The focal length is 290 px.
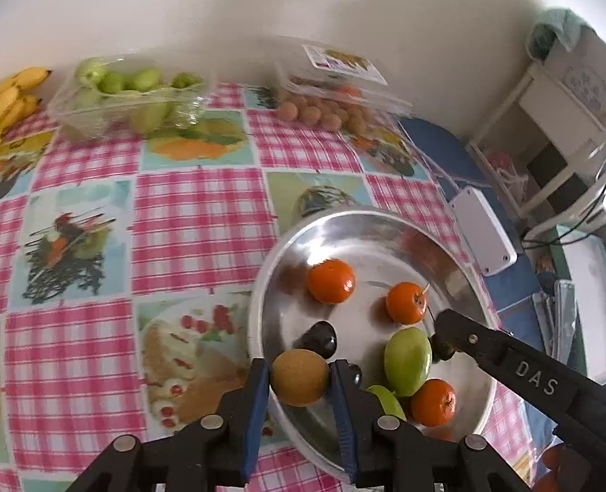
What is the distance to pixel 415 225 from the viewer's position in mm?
273

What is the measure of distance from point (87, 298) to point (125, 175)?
12.5 centimetres

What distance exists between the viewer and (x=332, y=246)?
254 millimetres

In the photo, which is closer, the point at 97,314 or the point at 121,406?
the point at 121,406

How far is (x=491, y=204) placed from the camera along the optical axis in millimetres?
442

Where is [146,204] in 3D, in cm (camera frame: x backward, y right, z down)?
(-23.0, -13.6, -4.0)

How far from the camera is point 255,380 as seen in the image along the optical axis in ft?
0.304

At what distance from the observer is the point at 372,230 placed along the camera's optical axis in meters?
0.268

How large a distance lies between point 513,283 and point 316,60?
40.4cm

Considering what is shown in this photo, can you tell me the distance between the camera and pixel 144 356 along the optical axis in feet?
0.551

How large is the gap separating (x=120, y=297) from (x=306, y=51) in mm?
349

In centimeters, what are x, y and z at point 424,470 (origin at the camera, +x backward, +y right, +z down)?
(-4.8, 2.9, 5.0)

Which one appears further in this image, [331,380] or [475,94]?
[475,94]

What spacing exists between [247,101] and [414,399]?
39.6 centimetres

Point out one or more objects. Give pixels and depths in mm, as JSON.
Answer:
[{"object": "round brown fruit", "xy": [299, 377], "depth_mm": 106}, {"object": "steel bowl", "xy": [367, 227], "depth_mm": 264}]

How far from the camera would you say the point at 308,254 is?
238mm

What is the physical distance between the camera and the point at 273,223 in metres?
0.260

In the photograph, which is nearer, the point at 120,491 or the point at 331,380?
the point at 120,491
